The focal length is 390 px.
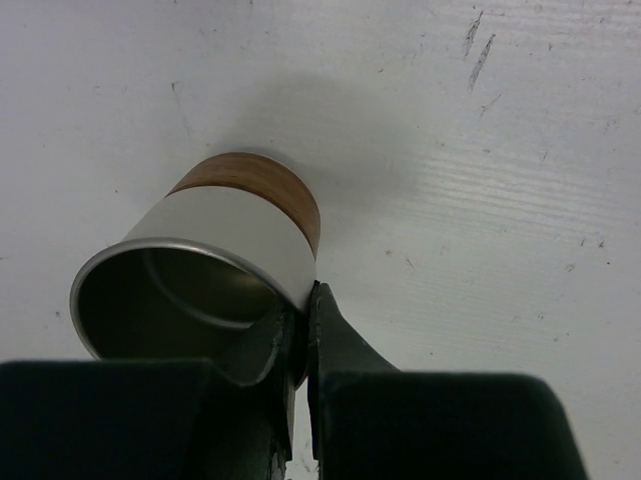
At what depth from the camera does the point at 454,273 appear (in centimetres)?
19.4

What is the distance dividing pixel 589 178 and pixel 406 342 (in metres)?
0.122

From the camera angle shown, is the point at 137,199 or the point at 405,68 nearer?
the point at 405,68

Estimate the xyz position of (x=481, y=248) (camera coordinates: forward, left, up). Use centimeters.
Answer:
(18.4, -7.3, -0.3)

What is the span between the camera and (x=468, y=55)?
0.145 m

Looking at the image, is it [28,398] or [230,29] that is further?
[230,29]

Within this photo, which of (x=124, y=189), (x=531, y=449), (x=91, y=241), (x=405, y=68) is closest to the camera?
(x=531, y=449)

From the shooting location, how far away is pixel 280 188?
154mm

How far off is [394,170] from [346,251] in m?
0.049

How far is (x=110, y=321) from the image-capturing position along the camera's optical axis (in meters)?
0.141

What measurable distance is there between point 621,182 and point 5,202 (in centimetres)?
30.9

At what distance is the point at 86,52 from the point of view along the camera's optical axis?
16.7 centimetres

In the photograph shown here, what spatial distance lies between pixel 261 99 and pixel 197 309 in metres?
0.092

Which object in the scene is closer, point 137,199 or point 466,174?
point 466,174

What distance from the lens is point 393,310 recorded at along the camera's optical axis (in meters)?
0.212

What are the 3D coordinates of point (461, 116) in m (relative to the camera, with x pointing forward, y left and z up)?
(0.156, -0.054, 0.051)

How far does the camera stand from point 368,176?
0.575 feet

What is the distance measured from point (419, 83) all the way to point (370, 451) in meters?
0.147

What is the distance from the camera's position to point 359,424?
0.113ft

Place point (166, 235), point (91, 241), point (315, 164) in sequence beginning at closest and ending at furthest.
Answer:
1. point (166, 235)
2. point (315, 164)
3. point (91, 241)

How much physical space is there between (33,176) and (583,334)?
30.1 cm

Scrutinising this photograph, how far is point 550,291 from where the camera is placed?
0.190 metres

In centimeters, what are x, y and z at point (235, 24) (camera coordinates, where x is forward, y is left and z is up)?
(15.2, 3.6, 8.6)
